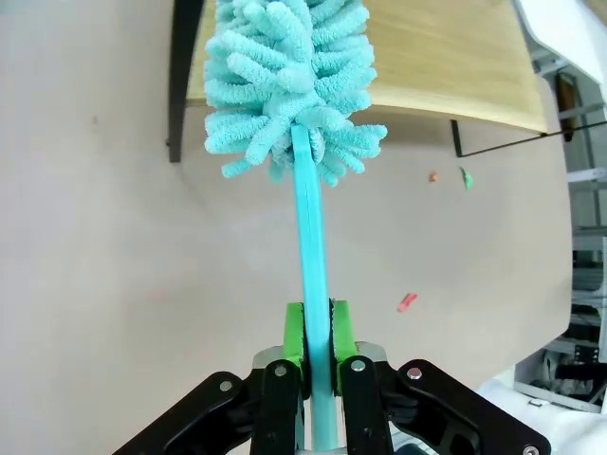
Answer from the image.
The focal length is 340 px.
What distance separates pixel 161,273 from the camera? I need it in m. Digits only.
0.330
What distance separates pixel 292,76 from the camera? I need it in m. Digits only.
0.120
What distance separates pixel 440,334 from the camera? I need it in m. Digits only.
0.471
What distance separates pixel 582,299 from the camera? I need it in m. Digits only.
1.307
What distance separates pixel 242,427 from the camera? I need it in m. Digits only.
0.098
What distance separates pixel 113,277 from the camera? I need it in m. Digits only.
0.310
